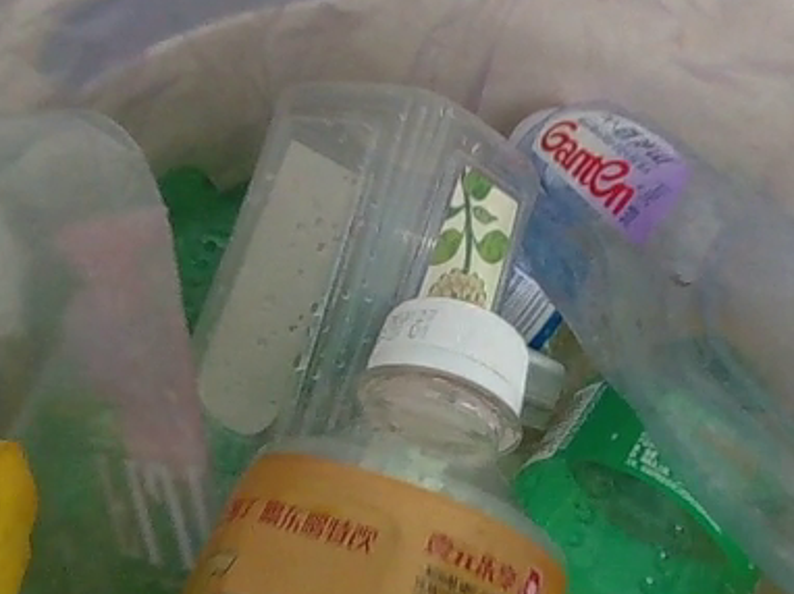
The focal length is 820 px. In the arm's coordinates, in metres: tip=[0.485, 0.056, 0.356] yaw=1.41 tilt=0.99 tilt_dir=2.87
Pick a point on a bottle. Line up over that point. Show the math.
Bottle: pixel (371, 549)
Spot straight below the gripper: (407, 516)
Error right in the image ≈ -0.004 m
Error up in the image ≈ -0.004 m
Image right, in the arm's axes = (cos(yaw), sin(yaw)) = (cos(1.41), sin(1.41)) = (0.160, 0.987)
Image up, in the arm's axes = (-sin(yaw), cos(yaw)) = (-0.987, 0.160)
Move = error right * image right + error up * image up = -0.004 * (0.160, 0.987) + (-0.004) * (-0.987, 0.160) = (0.003, -0.005) m
New position = tip + move = (0.485, 0.056) + (0.003, -0.005) = (0.488, 0.051) m
Length of the move = sqrt(0.003^2 + (-0.005)^2) = 0.006 m
Lined up to begin with (within 0.02 m)? 0.006 < 0.02, so yes
